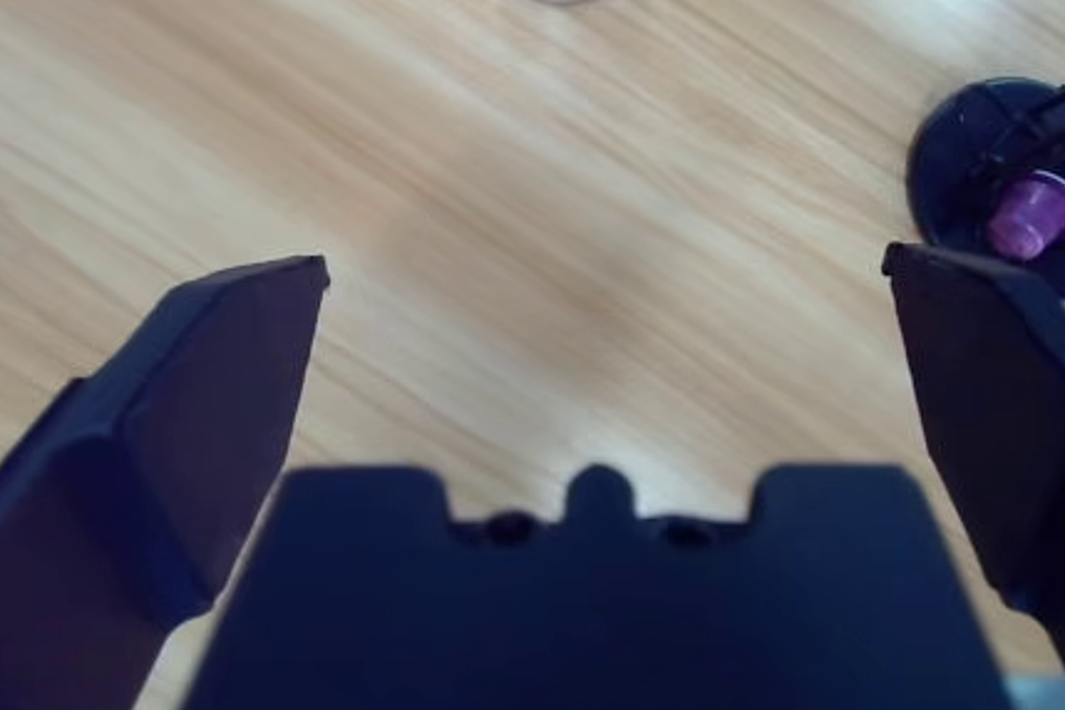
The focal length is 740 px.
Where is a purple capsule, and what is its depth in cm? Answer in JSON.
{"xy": [1029, 204], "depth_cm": 30.4}
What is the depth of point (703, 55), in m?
0.35
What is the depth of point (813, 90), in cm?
35.2
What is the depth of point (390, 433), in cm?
30.6
